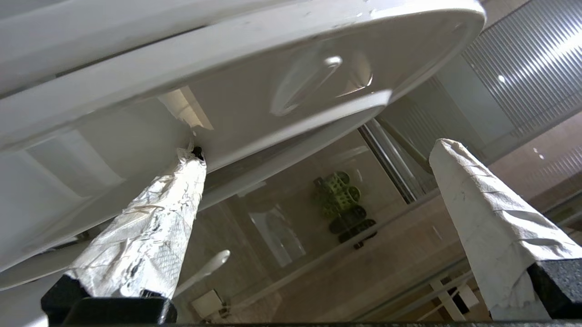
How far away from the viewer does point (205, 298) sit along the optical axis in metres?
0.787
